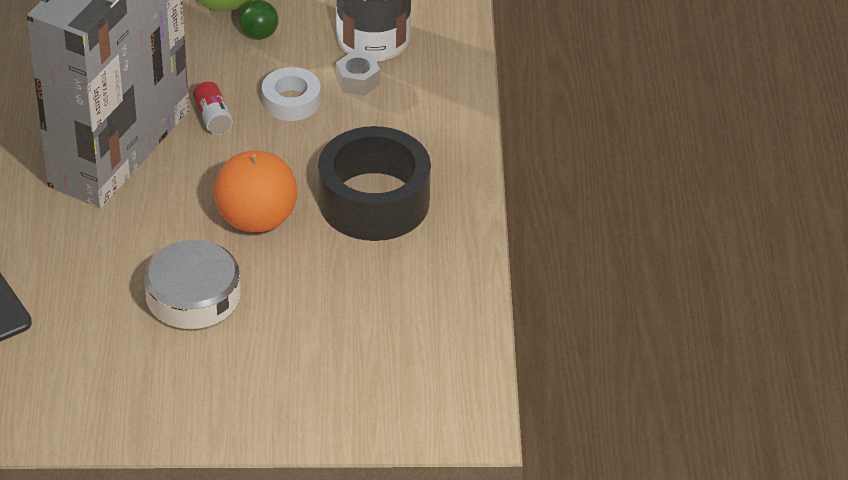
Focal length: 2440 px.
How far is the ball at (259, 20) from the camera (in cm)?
244.0
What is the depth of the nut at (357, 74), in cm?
238.3
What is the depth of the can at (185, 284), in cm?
215.4
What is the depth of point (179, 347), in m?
2.160
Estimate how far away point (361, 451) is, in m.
2.081
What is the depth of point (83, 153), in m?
2.237
